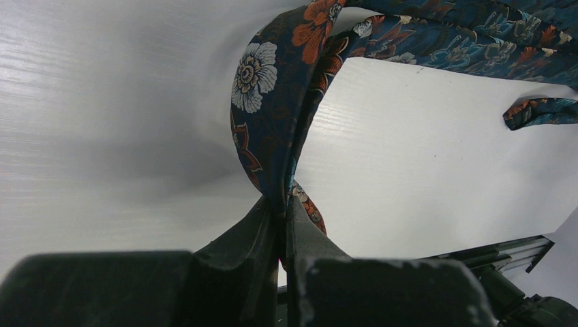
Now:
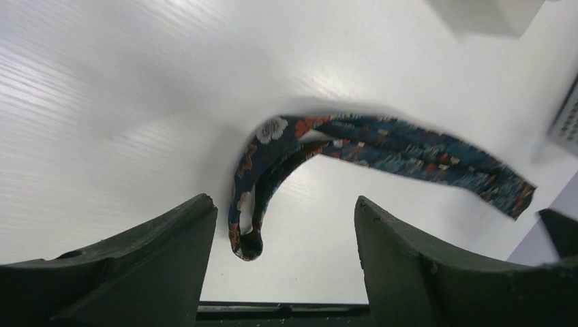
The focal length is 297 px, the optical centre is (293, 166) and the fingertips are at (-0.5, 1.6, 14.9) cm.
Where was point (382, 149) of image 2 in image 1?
[444, 25]
